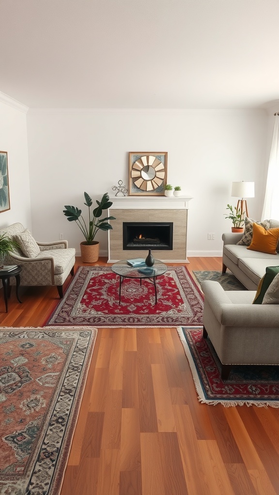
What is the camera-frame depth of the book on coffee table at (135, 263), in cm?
477.7
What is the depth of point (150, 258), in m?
4.590
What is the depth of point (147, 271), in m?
4.430
